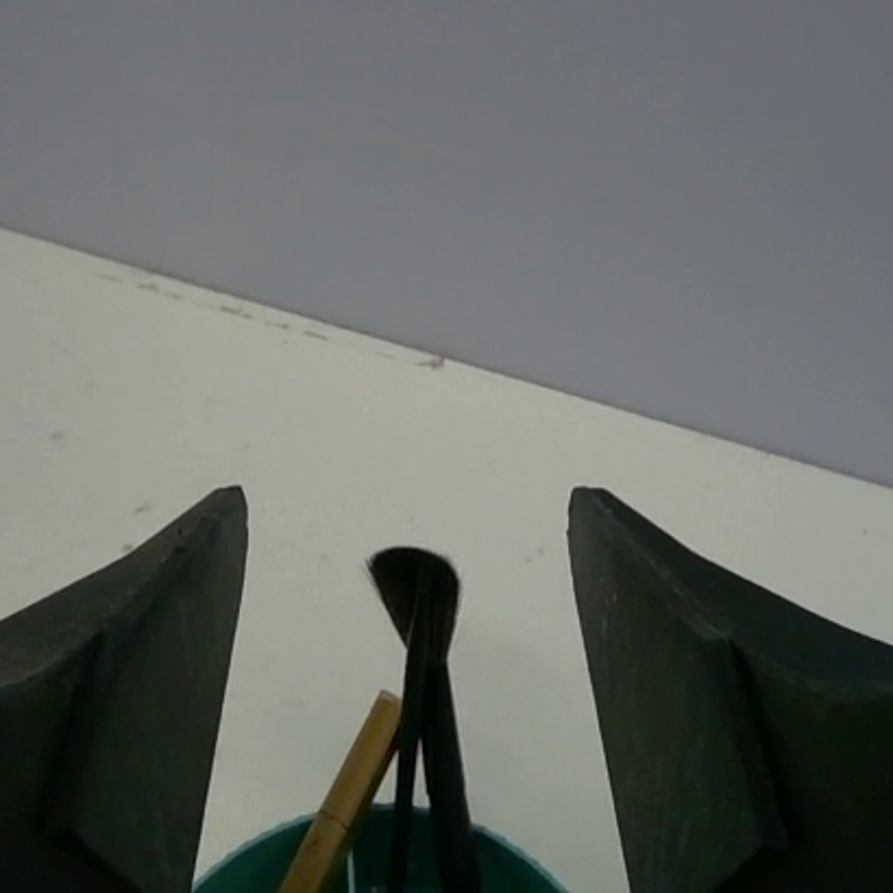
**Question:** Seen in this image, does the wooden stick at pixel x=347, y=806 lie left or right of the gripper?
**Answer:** Left.

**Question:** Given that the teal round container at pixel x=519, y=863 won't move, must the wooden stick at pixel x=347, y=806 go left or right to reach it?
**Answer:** Right.

